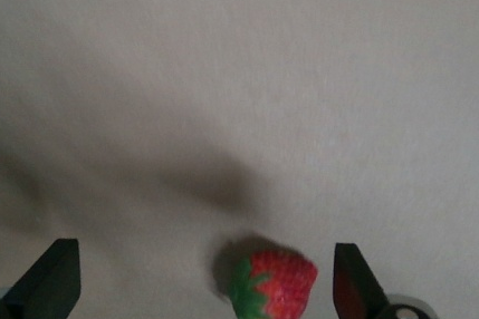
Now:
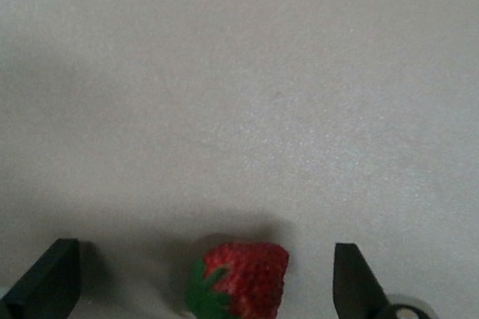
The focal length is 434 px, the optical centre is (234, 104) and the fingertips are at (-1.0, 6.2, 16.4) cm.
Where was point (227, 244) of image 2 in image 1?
[270, 253]
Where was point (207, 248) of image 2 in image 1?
[252, 250]
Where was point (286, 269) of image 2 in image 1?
[316, 285]
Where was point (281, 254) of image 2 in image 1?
[315, 273]
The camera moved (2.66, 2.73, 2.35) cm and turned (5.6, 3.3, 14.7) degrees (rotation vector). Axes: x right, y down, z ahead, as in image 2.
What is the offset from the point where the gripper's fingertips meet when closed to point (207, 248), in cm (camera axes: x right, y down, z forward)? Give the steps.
Same point in image 1: (252, 250)
Lens distortion: small
Without the rotation = (252, 250) rotated by (-5.6, -3.3, -14.7) degrees = (271, 291)
Disparity in x = 271 - 207 = 64 px
Pixels from centre = 271 - 234 = 37 px
Depth = (focal length * move right - pixels from centre * move ahead) / disparity = (434 * 2.66 - 37 * 2.35) / 64 = (1154.44 - 86.95) / 64 = 1067.49 / 64 = 16.7 cm
Right of the camera = (x - centre x) * depth / focal length = (207 - 234) * 16.7 / 434 = -1.0 cm
Down from the camera = (y - centre y) * depth / focal length = (248 - 104) * 16.7 / 434 = 5.5 cm
Offset = (right, down, depth) - fingertips = (-1.0, 5.5, 16.7) - (-1.0, 6.2, 16.4) = (0.0, -0.7, 0.3) cm
Between the fingers? yes
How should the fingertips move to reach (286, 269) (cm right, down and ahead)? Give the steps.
Same point in image 1: (316, 285)
Lens distortion: small
Without the rotation = (316, 285) rotated by (-5.6, -3.3, -14.7) degrees = (344, 309)
Disparity in x = 344 - 286 = 58 px
Pixels from centre = 344 - 234 = 110 px
Depth = (focal length * move right - pixels from centre * move ahead) / disparity = (434 * 2.66 - 110 * 2.35) / 58 = (1154.44 - 258.5) / 58 = 895.94 / 58 = 15.4 cm
Right of the camera = (x - centre x) * depth / focal length = (286 - 234) * 15.4 / 434 = 1.8 cm
Down from the camera = (y - centre y) * depth / focal length = (269 - 104) * 15.4 / 434 = 5.9 cm
Offset = (right, down, depth) - fingertips = (1.8, 5.9, 15.4) - (-1.0, 6.2, 16.4) = (2.8, -0.3, -1.0) cm
Between the fingers? maybe
